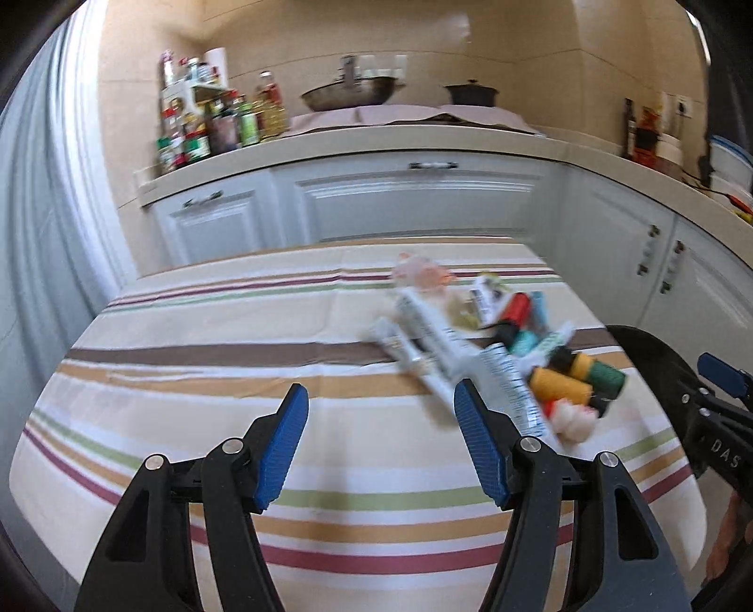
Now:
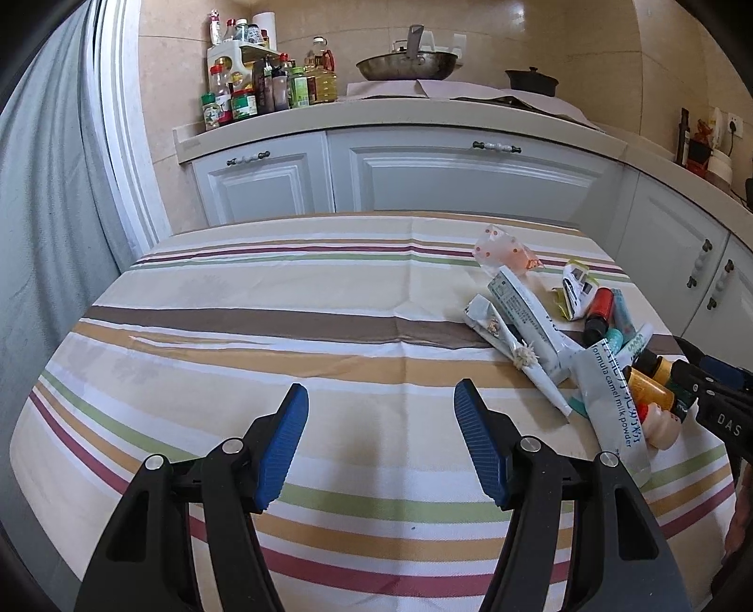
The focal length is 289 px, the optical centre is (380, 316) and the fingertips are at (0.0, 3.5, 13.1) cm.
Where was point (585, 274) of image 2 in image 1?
[495, 282]
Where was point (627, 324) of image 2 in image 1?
[542, 325]
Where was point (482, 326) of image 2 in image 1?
[386, 343]
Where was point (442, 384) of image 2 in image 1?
[353, 395]
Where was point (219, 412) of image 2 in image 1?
[182, 432]
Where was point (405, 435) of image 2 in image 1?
[329, 440]
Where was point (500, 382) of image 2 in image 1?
[402, 391]
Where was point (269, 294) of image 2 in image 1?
[216, 330]
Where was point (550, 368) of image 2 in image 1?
[449, 375]
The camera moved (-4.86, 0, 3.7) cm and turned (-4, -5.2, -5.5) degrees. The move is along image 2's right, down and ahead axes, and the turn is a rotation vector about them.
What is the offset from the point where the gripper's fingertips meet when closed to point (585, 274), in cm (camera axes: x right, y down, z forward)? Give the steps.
In image 1: (495, 282)
Lens distortion: too large to triangulate
Depth by eye ≈ 21.7 cm
Right of the camera ≈ 19.0 cm
Down from the camera ≈ -3.9 cm
Offset = (right, down, depth) - fingertips = (19.0, -3.9, 21.7) - (0.0, 3.5, 13.1) = (19.0, -7.4, 8.6) cm
Would closing now pinch that exact spot? no
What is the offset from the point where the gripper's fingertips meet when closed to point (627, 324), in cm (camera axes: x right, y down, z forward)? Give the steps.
In image 1: (542, 325)
Lens distortion: too large to triangulate
Depth by eye ≈ 18.3 cm
Right of the camera ≈ 21.6 cm
Down from the camera ≈ 0.7 cm
Offset = (right, down, depth) - fingertips = (21.6, 0.7, 18.3) - (0.0, 3.5, 13.1) = (21.6, -2.8, 5.2) cm
Would closing now pinch that exact spot? no
